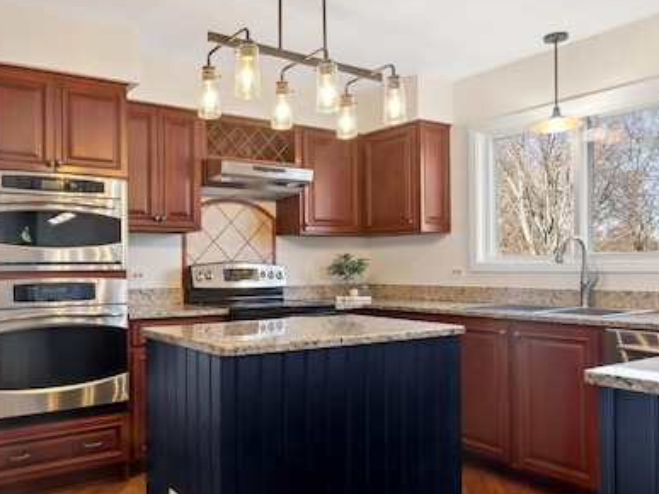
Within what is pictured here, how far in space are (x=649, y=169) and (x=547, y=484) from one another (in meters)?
1.80

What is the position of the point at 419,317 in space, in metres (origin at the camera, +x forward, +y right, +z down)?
(3.83, 0.55, 0.44)

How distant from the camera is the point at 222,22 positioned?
129 inches

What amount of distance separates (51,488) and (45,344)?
0.74 meters

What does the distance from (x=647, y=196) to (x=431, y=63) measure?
1501 millimetres

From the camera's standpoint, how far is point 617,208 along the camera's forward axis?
3.71 metres

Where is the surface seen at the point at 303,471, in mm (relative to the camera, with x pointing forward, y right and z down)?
(1971, -89, 742)

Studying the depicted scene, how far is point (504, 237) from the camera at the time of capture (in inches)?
167

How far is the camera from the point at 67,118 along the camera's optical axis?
3001mm

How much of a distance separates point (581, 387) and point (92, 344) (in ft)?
8.05

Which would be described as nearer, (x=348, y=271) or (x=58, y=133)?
(x=58, y=133)

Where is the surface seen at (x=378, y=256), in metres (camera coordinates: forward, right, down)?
(4.93, 0.38, 0.08)

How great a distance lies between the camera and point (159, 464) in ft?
7.03

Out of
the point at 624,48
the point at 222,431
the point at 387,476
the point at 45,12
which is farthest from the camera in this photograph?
the point at 624,48

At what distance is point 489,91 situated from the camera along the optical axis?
422cm

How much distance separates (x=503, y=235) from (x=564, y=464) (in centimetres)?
162

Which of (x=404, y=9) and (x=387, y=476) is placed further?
(x=404, y=9)

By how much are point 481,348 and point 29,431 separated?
2462 millimetres

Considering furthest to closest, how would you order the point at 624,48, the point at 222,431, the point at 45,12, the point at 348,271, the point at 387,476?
the point at 348,271 → the point at 624,48 → the point at 45,12 → the point at 387,476 → the point at 222,431

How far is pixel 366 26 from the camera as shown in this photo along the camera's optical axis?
342 cm

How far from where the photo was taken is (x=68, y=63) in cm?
299

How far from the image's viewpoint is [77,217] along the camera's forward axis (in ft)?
9.92
